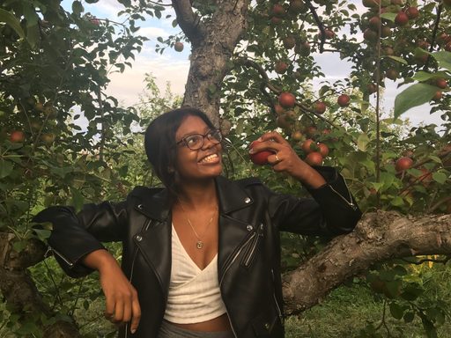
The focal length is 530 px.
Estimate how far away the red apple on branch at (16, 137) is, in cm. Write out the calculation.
Edges: (9, 137), (24, 137)
True size ≈ 8.6 cm
Size in the image = 24 - 9 = 15 px
Depth = focal length * true size / size in the image = 530 * 8.6 / 15 = 303.9 cm
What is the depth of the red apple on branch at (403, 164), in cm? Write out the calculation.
Edges: (395, 164), (412, 164)
True size ≈ 8.2 cm
Size in the image = 412 - 395 = 17 px
Depth = focal length * true size / size in the image = 530 * 8.2 / 17 = 255.6 cm
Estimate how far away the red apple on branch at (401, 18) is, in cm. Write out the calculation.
Edges: (401, 11), (401, 25)
True size ≈ 9.7 cm
Size in the image = 25 - 11 = 14 px
Depth = focal length * true size / size in the image = 530 * 9.7 / 14 = 367.2 cm
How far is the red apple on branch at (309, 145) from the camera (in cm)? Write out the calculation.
Edges: (301, 146), (316, 146)
True size ≈ 7.2 cm
Size in the image = 316 - 301 = 15 px
Depth = focal length * true size / size in the image = 530 * 7.2 / 15 = 254.4 cm
